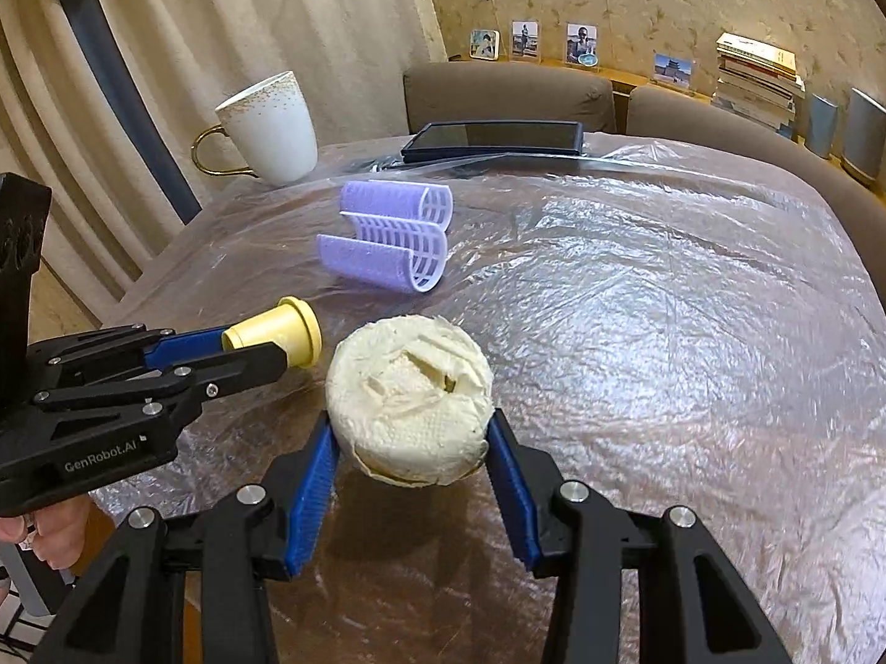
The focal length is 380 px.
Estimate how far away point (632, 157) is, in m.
0.245
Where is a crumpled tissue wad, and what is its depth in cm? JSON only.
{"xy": [410, 403], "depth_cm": 10.3}
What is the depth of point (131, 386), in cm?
10.0
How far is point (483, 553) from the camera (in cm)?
11.7
